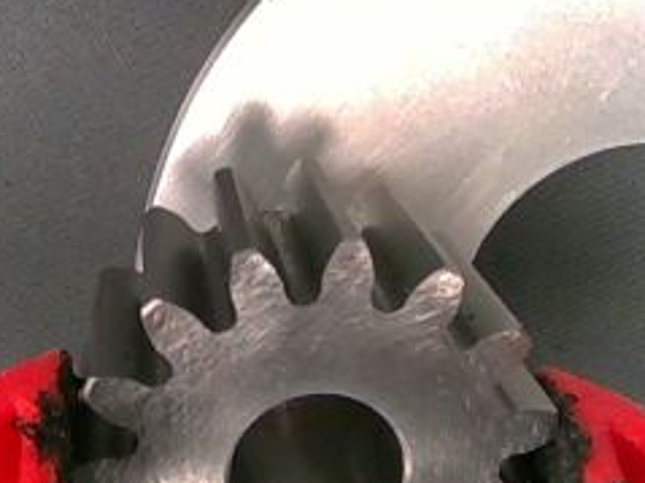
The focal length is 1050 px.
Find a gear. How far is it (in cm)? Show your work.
Location: (330, 411)
Edge pixels: (99, 414), (546, 438)
Size in the image = √((546 − 99)² + (438 − 414)²) = 448 px
Actual size ≈ 3.8 cm
Distance = focal length × actual size ÷ size in the image = 1050 × 3.8 ÷ 448 = 8.9 cm
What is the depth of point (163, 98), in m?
0.139
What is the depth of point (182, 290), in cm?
9.2
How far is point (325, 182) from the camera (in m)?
0.132
